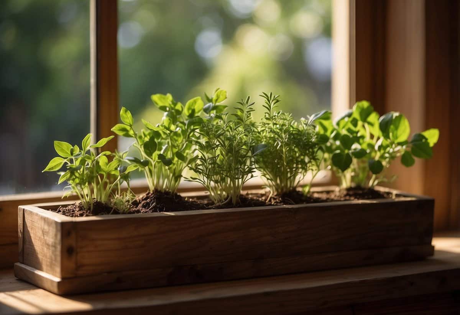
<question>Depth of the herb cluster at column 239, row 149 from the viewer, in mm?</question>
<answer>950 mm</answer>
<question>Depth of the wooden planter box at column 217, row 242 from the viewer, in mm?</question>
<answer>917 mm</answer>
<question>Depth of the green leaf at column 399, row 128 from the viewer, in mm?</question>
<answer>1064 mm</answer>
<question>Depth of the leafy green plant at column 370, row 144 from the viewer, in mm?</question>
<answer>1076 mm</answer>
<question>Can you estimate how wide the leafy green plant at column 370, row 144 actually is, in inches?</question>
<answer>6.9 in</answer>
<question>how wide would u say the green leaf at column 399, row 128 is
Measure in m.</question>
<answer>0.031 m</answer>
